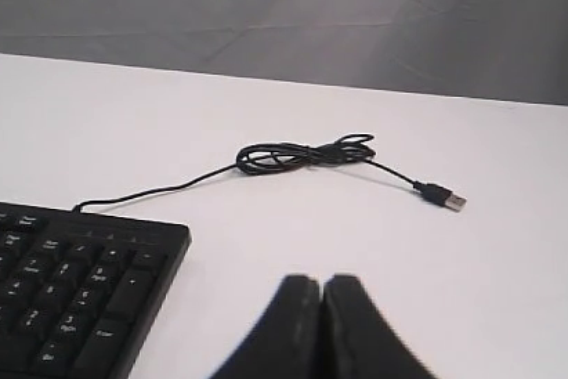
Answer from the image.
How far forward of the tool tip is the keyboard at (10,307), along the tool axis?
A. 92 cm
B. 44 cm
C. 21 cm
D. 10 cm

C.

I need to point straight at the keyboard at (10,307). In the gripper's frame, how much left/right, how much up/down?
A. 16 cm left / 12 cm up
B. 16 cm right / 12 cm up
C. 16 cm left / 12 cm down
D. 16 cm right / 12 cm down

C.

